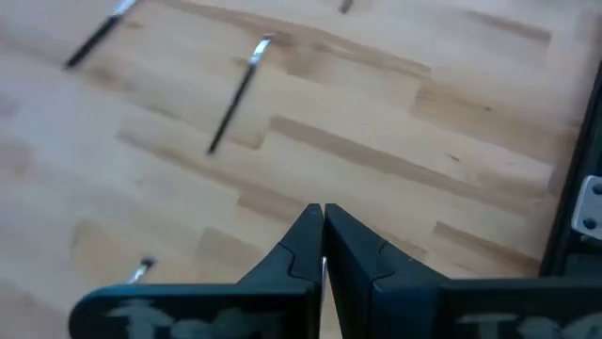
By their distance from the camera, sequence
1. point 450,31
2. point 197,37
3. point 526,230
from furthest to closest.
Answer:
point 197,37
point 450,31
point 526,230

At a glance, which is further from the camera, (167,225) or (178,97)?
(178,97)

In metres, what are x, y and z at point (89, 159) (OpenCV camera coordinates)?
(-0.227, -0.009, 0.330)

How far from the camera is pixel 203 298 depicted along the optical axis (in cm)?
3.4

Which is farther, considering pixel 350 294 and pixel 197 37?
pixel 197 37

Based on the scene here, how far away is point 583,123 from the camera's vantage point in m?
0.28

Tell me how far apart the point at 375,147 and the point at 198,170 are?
18.0 centimetres

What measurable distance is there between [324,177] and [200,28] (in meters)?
0.22

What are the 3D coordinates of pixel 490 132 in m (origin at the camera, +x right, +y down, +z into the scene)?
(0.183, -0.034, 0.293)

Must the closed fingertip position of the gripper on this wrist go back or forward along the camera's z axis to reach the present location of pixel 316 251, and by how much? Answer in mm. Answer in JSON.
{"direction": "back", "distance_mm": 38}

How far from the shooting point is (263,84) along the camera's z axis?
32.4 cm

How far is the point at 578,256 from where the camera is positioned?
0.23m

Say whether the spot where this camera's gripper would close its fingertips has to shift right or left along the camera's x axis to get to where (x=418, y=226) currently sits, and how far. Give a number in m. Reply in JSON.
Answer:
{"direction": "right", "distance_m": 0.100}

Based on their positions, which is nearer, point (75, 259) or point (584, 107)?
point (584, 107)

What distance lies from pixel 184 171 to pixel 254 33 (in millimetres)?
167

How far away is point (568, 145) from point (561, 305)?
334mm

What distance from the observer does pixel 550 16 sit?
303 millimetres

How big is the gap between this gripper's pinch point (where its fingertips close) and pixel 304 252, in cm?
4.0

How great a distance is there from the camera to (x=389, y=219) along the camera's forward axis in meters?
0.29

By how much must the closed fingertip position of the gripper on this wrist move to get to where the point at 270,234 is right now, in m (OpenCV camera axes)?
(-0.038, 0.047, 0.190)

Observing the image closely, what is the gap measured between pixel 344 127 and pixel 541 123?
185 mm

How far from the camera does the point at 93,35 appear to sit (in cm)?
35.4

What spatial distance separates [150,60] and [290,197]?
0.22 m

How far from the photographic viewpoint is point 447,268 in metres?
0.28

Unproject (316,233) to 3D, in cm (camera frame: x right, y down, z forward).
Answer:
(0.5, 1.7, 8.1)

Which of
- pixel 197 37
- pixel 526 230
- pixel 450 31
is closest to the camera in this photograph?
pixel 526 230

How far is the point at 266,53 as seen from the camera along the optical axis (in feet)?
1.08
